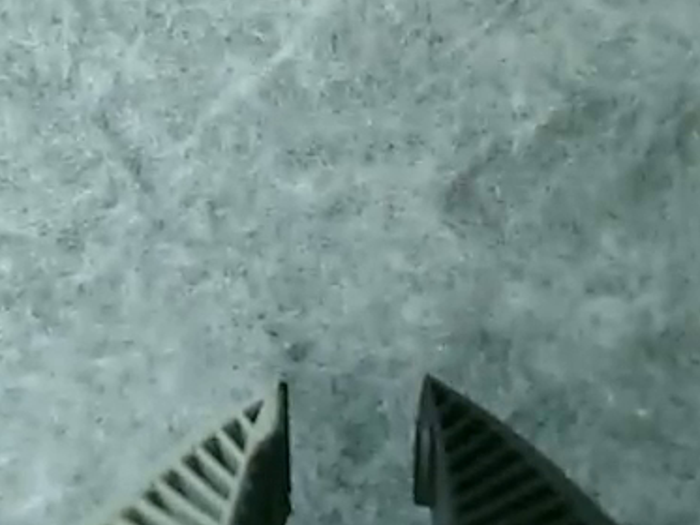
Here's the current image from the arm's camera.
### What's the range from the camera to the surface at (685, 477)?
13.7 centimeters.

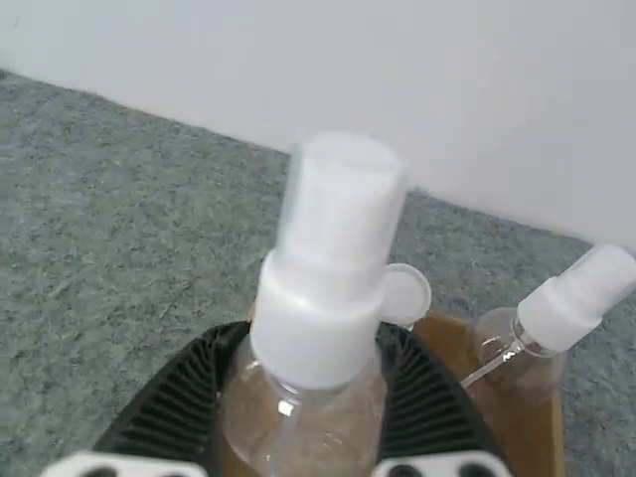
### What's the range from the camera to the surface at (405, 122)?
33.6 centimeters.

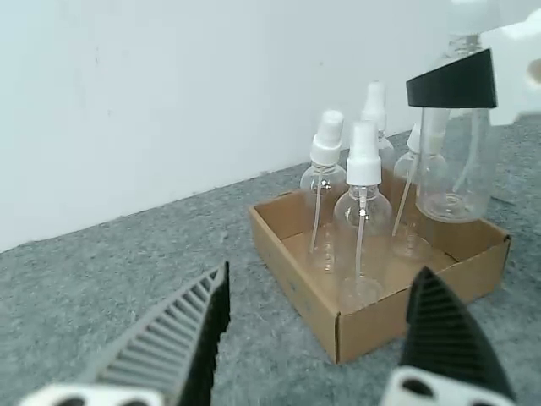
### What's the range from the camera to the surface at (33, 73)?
38.8 centimeters.

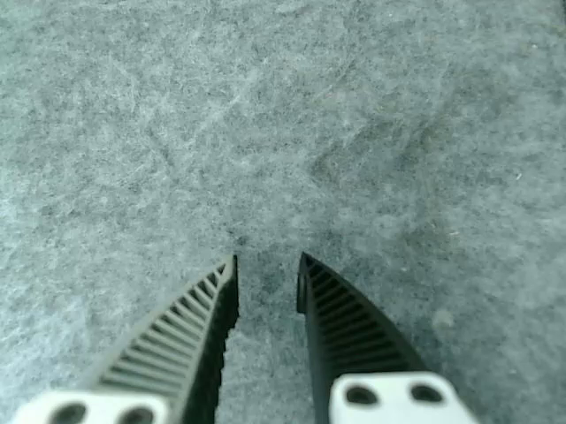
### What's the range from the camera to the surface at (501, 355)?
13.5 centimeters.

